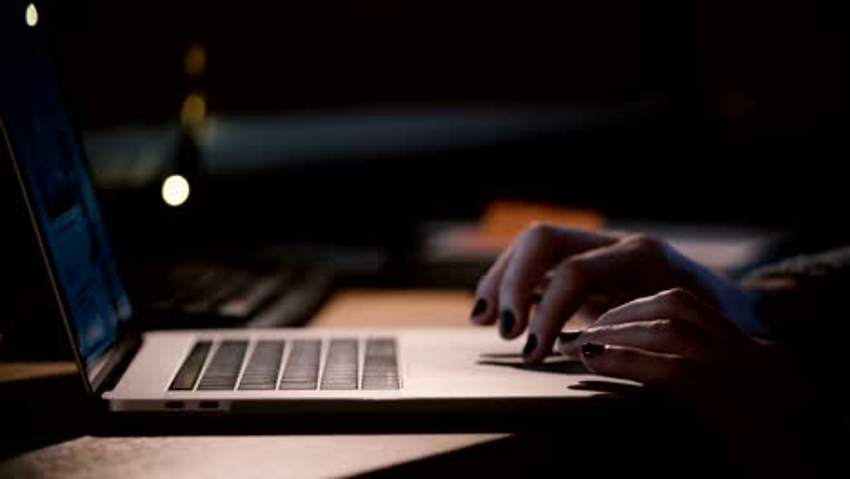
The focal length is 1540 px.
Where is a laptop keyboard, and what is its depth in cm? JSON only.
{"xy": [291, 365], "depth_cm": 76.7}
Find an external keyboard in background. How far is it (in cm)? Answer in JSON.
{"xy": [229, 293], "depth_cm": 95.9}
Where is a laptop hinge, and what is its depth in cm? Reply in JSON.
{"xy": [113, 361], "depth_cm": 76.3}
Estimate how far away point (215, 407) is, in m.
0.71
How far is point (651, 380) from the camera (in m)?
0.73
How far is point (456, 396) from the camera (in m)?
0.72
